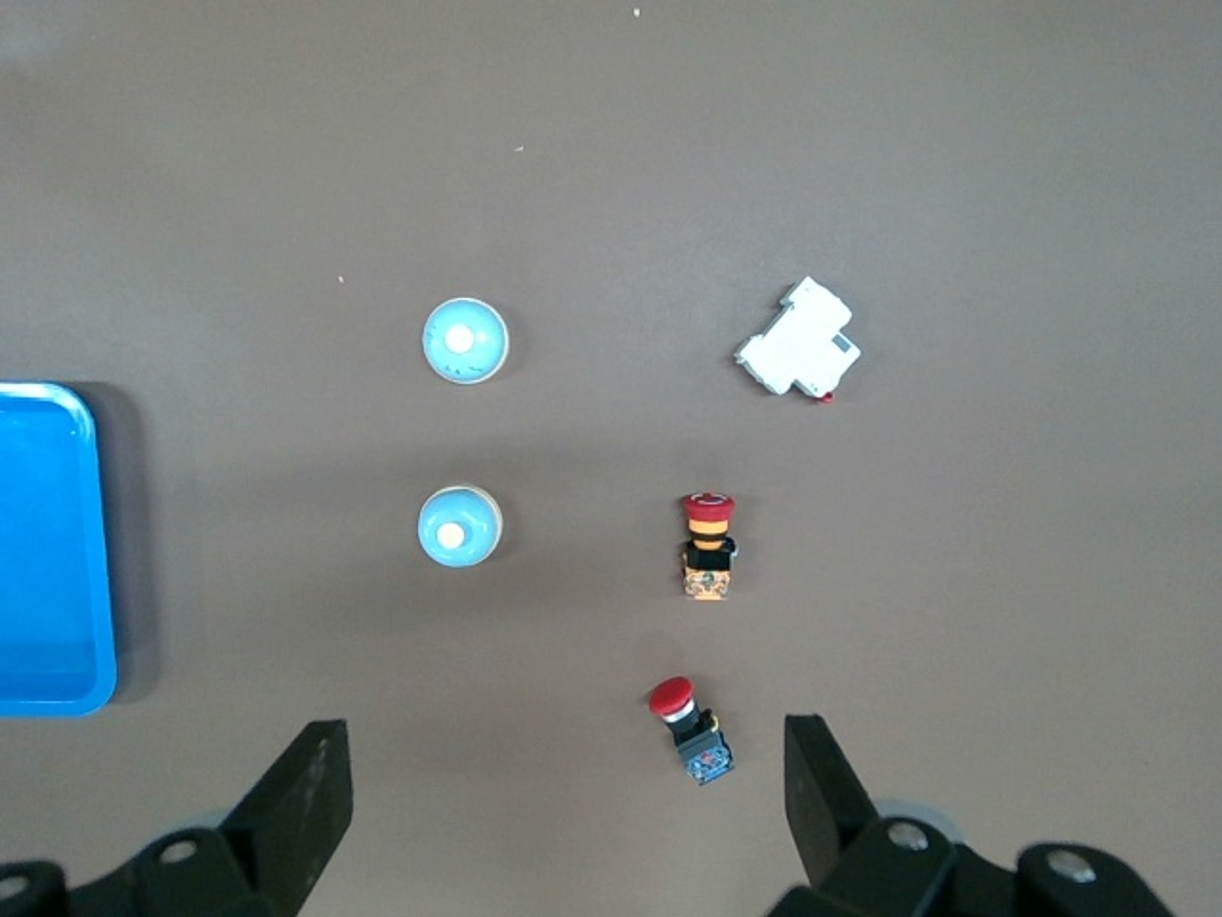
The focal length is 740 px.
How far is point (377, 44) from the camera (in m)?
0.538
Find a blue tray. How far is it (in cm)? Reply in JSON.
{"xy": [58, 631], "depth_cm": 59.9}
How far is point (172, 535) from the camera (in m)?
0.589
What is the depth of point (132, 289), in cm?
56.4
